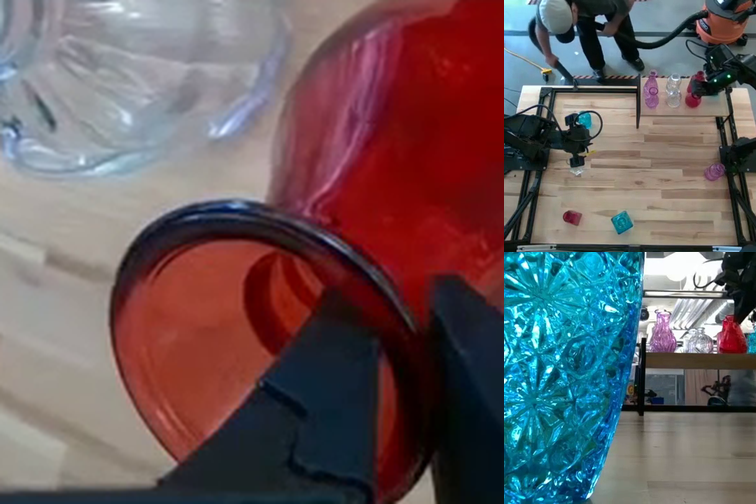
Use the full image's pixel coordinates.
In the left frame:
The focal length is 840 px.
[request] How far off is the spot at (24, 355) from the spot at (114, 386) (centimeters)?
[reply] 5.3
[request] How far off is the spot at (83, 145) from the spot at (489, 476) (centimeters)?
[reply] 12.2
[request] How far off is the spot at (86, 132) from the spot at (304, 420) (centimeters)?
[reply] 11.2
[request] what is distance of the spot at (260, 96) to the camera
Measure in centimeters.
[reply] 20.5
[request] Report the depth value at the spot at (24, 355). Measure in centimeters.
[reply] 44.2
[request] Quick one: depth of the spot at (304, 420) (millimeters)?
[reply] 70
